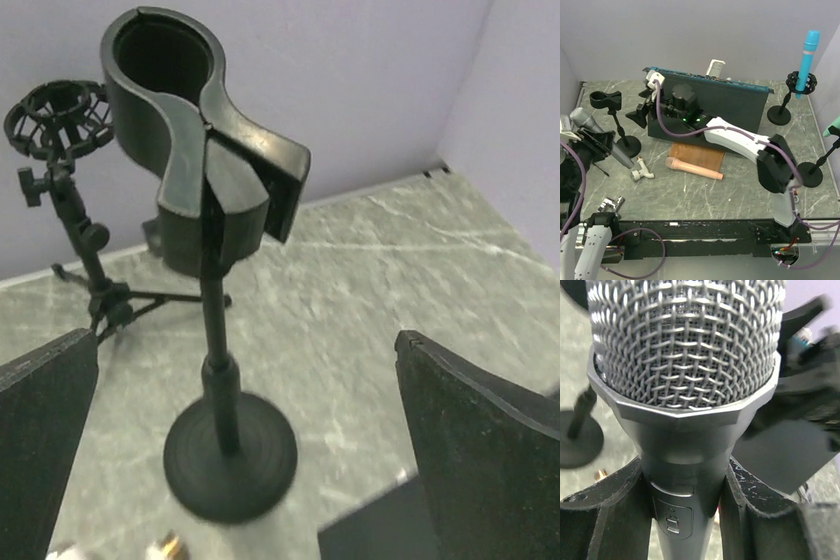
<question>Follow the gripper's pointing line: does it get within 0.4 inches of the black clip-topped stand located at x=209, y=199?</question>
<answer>nope</answer>
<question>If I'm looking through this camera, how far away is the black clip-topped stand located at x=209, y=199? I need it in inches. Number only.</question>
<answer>6.4</answer>
